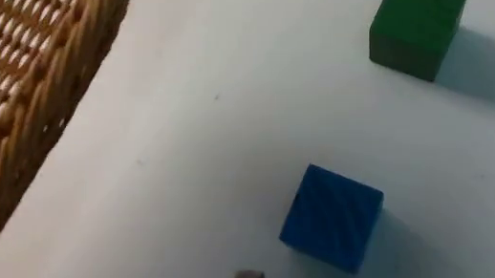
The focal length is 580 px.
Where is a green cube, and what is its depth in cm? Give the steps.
Position in the image: (419, 23)
Opposite edges: (378, 10), (453, 37)
Size in the image = √((453 - 378)² + (37 - 10)²) = 80 px
Actual size ≈ 5.3 cm
Depth = focal length × actual size / size in the image = 580 × 5.3 / 80 = 38.4 cm
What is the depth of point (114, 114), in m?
0.45
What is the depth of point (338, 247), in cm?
34.7
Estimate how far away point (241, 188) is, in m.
0.42
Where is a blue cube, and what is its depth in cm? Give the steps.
Position in the image: (333, 217)
Opposite edges: (316, 259), (348, 178)
Size in the image = √((348 - 316)² + (259 - 178)²) = 87 px
Actual size ≈ 5.3 cm
Depth = focal length × actual size / size in the image = 580 × 5.3 / 87 = 35.3 cm
